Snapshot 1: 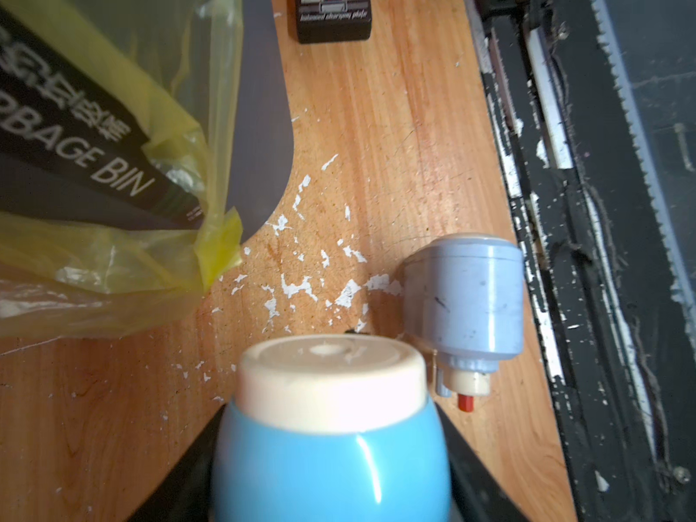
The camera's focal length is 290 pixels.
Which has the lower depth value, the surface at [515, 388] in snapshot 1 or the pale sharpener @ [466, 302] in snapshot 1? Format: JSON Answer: {"answer": "pale sharpener @ [466, 302] in snapshot 1"}
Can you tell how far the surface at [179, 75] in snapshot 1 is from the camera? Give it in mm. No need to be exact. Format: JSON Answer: {"answer_mm": 71}
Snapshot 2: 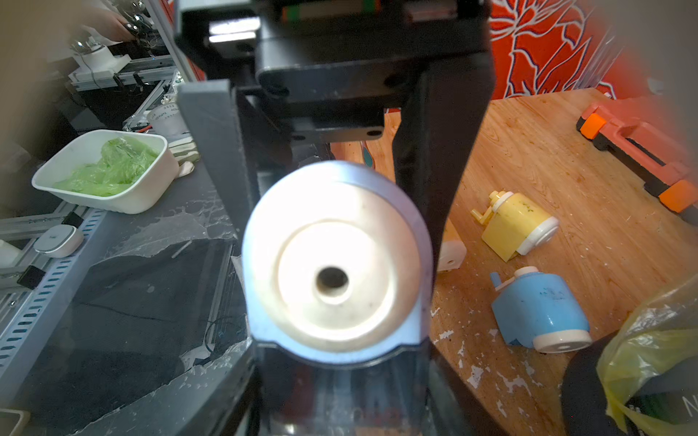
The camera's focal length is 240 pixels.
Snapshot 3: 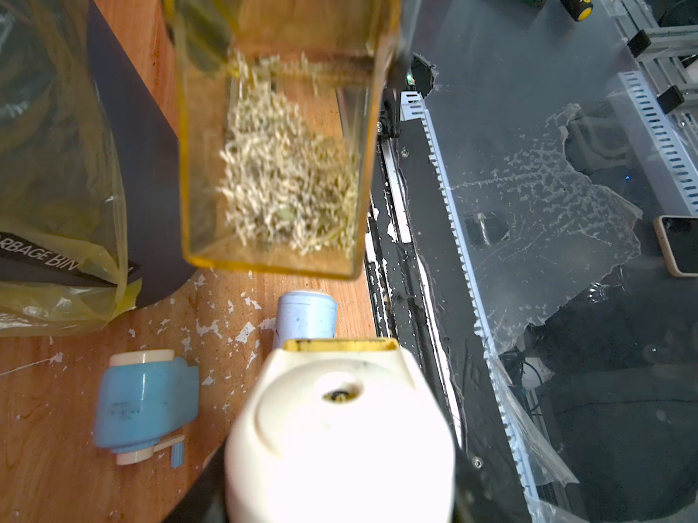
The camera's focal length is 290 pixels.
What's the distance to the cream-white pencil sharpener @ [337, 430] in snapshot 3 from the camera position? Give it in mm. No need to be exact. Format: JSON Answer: {"answer_mm": 58}
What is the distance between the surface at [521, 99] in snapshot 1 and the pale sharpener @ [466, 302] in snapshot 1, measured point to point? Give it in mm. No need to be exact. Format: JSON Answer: {"answer_mm": 216}
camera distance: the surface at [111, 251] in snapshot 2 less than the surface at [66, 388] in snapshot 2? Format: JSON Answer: {"answer": false}
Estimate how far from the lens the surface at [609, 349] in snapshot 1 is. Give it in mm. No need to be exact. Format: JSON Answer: {"answer_mm": 249}
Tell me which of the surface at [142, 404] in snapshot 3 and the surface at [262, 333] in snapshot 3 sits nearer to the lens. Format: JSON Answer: {"answer": "surface at [142, 404] in snapshot 3"}
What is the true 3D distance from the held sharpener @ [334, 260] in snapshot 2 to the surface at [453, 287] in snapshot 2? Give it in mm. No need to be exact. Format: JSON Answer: {"answer_mm": 347}
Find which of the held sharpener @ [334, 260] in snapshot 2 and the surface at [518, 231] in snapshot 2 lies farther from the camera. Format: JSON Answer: {"answer": "surface at [518, 231] in snapshot 2"}
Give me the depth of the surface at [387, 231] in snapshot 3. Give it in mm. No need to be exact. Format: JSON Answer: {"answer_mm": 374}
